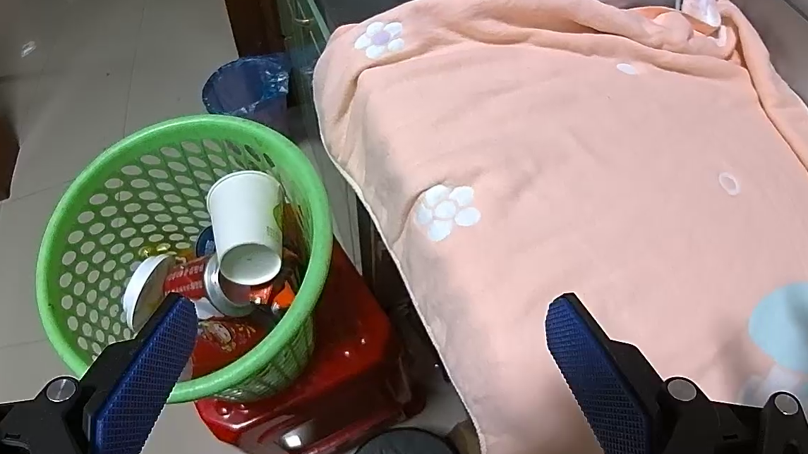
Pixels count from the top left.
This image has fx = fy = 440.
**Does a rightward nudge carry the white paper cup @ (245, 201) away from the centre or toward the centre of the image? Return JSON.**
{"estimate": "toward the centre"}

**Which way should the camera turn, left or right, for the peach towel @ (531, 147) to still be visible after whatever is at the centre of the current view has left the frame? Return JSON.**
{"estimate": "right"}

